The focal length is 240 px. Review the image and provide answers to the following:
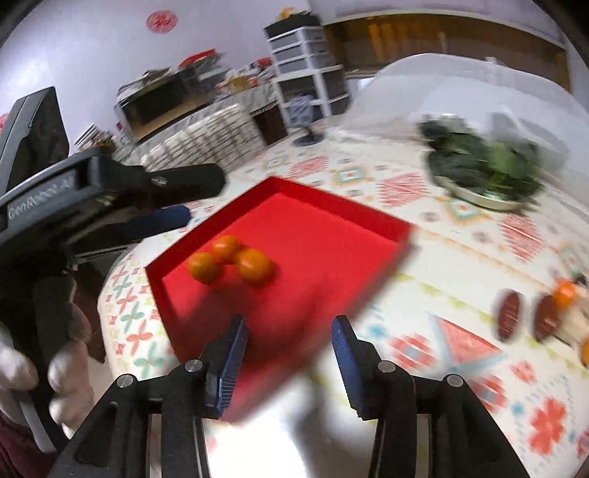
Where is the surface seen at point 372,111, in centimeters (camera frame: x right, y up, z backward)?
(16.9, 28.0, -44.4)

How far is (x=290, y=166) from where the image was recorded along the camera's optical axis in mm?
447

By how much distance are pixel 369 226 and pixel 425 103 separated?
0.38m

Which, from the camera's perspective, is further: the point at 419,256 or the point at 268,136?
the point at 268,136

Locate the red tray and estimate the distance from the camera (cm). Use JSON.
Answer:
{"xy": [330, 263], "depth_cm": 24.0}

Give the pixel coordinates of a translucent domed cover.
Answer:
(465, 88)

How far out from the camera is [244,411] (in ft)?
0.46

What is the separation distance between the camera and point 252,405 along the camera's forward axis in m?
0.14

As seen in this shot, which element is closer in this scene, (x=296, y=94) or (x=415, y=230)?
(x=415, y=230)

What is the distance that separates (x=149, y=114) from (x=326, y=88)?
101.6 cm

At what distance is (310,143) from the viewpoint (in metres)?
0.52

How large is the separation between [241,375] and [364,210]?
20.1 cm

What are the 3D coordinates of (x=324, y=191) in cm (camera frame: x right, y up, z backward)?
(3.6, 5.7, -28.1)

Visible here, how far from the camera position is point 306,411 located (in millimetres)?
140

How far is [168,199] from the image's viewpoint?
93mm

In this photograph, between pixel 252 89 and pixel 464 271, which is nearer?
pixel 464 271

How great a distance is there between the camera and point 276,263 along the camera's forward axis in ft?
0.85

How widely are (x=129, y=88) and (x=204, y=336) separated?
55.28 inches

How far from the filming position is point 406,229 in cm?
21.2

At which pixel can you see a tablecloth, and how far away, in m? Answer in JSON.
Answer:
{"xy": [447, 339], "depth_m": 0.149}
